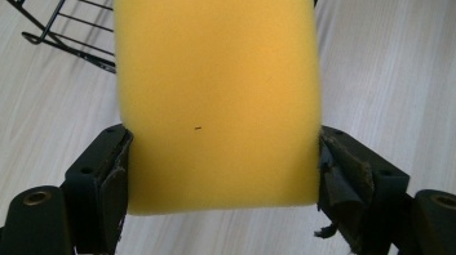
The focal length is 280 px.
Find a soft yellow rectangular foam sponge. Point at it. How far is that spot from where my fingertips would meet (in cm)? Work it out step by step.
Where the fingertips would meet: pixel (220, 147), depth ~ 11.4 cm
Soft yellow rectangular foam sponge: pixel (216, 31), depth ~ 9.3 cm
Ahead = object depth - fingertip depth = 9.3 - 11.4 = -2.1 cm
Right of the fingertips ~ -0.3 cm
Down from the fingertips ~ -4.0 cm
Total distance = sqrt(ahead**2 + right**2 + down**2) = sqrt((-2.1)**2 + (-0.3)**2 + (-4.0)**2) = 4.5 cm
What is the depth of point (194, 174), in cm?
9.3
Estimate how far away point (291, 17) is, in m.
0.09
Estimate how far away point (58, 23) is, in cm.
27.2
